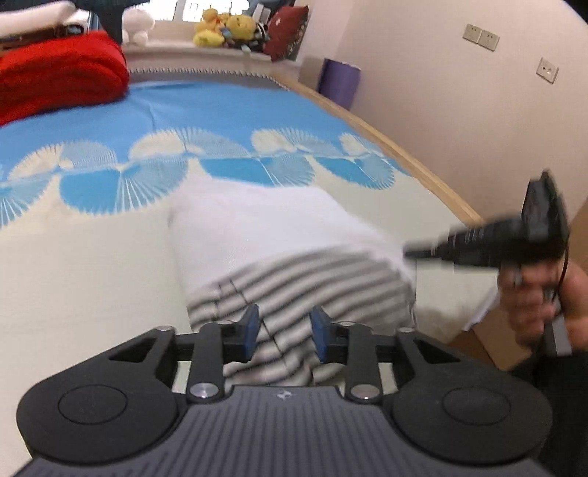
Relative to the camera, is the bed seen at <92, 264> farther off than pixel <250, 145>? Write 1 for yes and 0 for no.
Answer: 0
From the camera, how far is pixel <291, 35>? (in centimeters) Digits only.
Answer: 121.1
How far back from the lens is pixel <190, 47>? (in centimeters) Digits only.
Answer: 106.1
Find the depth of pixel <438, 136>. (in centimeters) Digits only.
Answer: 102.9
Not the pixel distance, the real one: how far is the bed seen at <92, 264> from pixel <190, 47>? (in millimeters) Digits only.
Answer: 1325
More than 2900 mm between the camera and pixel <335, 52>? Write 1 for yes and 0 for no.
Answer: 0
